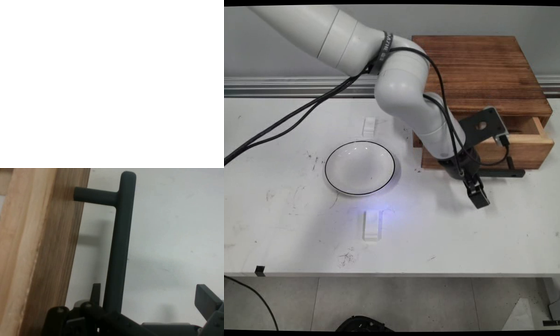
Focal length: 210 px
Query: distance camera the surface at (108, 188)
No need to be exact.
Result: roughly 290 millimeters
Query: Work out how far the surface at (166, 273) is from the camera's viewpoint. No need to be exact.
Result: roughly 255 millimeters
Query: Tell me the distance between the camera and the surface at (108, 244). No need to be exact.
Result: roughly 268 millimeters
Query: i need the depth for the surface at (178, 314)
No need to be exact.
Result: roughly 242 millimeters
